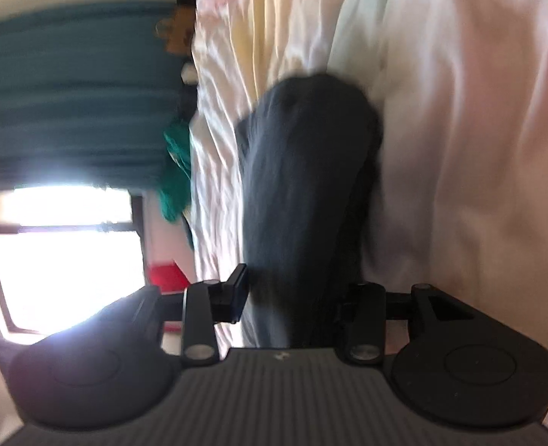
1. depth from camera for the spot at pixel (262, 13)
In centimeters, please. Just the number.
28.2
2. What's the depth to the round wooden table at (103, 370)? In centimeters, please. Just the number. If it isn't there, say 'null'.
null
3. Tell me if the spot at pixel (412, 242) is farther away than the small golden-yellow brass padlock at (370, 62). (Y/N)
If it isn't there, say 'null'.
null
4. Where in the image can you see the pale sheet? If it isn't there, say 'null'.
(468, 119)
5. What is the depth value of the spot at pixel (147, 26)? In centimeters, please. Just the number.
144.0
